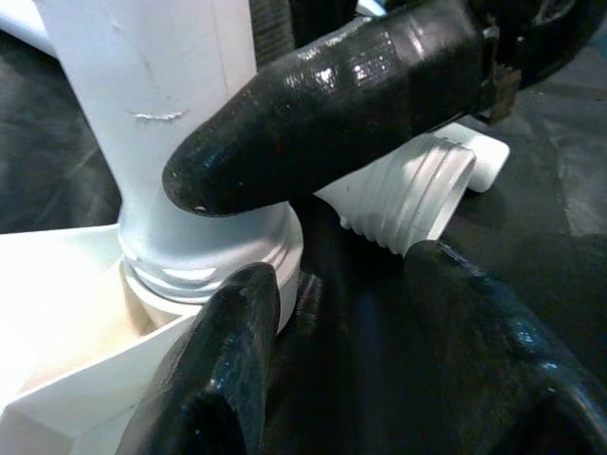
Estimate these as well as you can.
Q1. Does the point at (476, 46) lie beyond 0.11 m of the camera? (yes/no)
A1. no

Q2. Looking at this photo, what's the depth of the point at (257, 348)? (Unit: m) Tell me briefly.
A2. 0.074 m from the camera.

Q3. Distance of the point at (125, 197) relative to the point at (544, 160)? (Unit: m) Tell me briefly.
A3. 0.259 m

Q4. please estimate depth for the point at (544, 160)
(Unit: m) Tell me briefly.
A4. Its depth is about 0.255 m.

